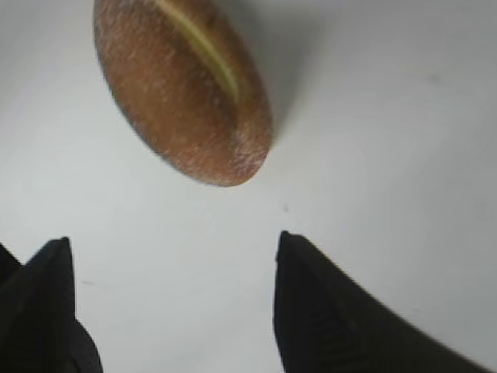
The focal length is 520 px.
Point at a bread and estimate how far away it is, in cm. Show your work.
Position in the image: (180, 69)
Edge pixels: (119, 108), (237, 34)
Size in pixels = √((237 - 119)² + (108 - 34)²) = 139 px
True size ≈ 5.9 cm
Depth = focal length · true size / size in pixels = 520 · 5.9 / 139 = 22.1 cm
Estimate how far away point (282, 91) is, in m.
0.273
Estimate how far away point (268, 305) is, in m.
0.302
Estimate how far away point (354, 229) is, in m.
0.285
